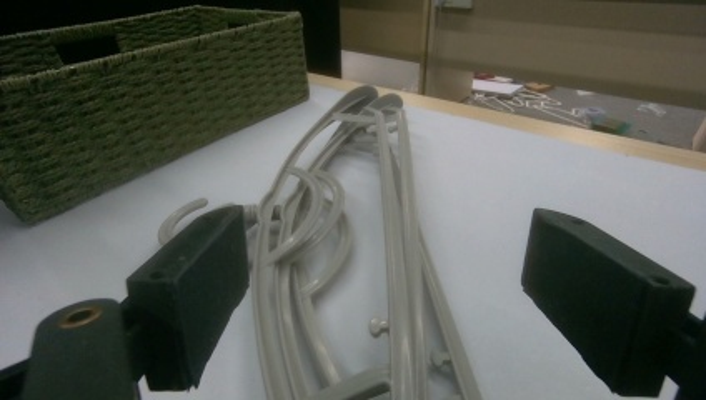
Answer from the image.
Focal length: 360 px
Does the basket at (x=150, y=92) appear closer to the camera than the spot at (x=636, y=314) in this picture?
nope
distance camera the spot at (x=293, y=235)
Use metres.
approx. 0.269 m
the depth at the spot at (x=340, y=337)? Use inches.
approx. 8.8 in
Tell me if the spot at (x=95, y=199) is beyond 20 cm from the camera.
yep
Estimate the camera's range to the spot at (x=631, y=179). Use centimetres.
approx. 34.7 cm
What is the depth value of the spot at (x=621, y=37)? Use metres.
approx. 1.294 m
